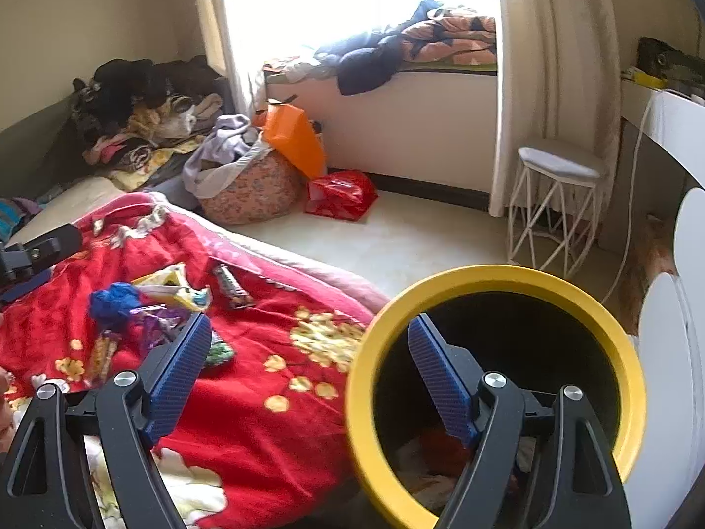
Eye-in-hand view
> Width across the red plastic bag, please. Tell me briefly.
About 35 cm, judging by the image.
> What is the Euclidean distance between the red flowery blanket seen at <256, 450> and the red plastic bag seen at <343, 194>? Tell me briefly.
Straight line: 129 cm.
> So how far away from us is the red plastic bag in this picture? Answer in a sentence.
I'd say 141 cm.
